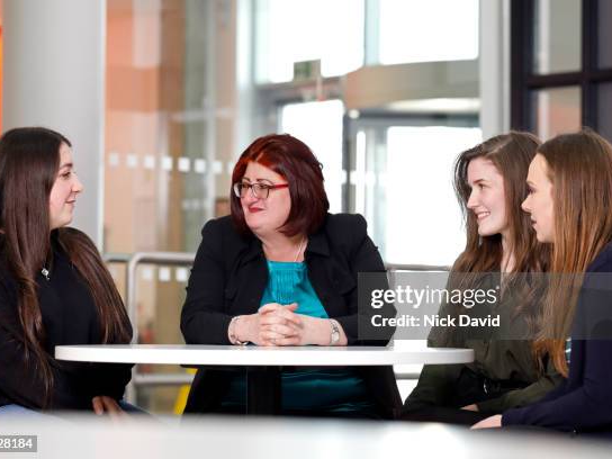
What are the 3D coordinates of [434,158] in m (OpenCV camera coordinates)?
(0.97, -0.54, 12.76)

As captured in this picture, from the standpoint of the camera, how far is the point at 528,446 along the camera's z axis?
0.40 metres

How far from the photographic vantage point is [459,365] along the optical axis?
172 inches

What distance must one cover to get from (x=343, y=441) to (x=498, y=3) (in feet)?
26.2

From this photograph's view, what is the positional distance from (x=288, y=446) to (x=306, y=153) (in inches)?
160

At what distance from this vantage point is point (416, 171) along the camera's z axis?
12.7 meters

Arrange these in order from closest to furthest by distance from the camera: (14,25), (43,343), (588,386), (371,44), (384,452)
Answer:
(384,452)
(588,386)
(43,343)
(14,25)
(371,44)

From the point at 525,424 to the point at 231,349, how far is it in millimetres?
582

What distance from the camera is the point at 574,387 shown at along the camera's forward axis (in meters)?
3.09

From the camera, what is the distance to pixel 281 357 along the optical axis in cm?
306

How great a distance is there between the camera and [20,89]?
6914 millimetres

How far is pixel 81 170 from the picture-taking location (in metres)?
6.88

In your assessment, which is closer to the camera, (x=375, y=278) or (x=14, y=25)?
(x=375, y=278)

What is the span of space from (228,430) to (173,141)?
41.6 ft

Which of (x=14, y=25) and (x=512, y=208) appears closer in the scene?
(x=512, y=208)

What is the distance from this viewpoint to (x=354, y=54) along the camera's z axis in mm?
13274

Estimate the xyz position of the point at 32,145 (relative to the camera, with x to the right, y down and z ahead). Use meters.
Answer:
(-0.69, -0.21, 4.24)

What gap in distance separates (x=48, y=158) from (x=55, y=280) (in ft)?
1.01

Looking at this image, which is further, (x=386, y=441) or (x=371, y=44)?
(x=371, y=44)

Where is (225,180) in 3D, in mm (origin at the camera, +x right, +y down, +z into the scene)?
(-625, -380, 13166)

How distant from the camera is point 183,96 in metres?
13.3

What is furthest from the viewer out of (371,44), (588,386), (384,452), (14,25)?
(371,44)

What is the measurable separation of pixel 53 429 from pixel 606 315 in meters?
2.56
